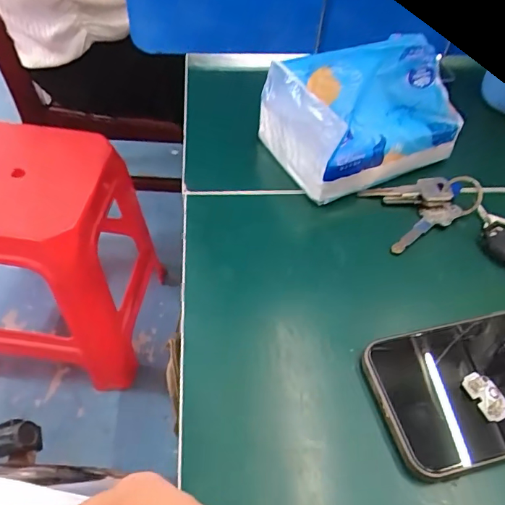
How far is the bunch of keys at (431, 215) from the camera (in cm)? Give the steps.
Edges: (391, 246), (484, 192)
Actual size ≈ 8.2 cm
Size in pixels = sqrt((484 - 391)^2 + (246 - 192)^2) = 108 px
Focal length ≈ 460 px
Distance from the camera = focal length * actual size / size in pixels = 460 * 8.2 / 108 = 34.9 cm
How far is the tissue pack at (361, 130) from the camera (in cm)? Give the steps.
Edges: (260, 141), (440, 73)
Actual size ≈ 15.1 cm
Size in pixels = sqrt((440 - 260)^2 + (141 - 73)^2) = 192 px
Distance from the camera = focal length * actual size / size in pixels = 460 * 15.1 / 192 = 36.2 cm
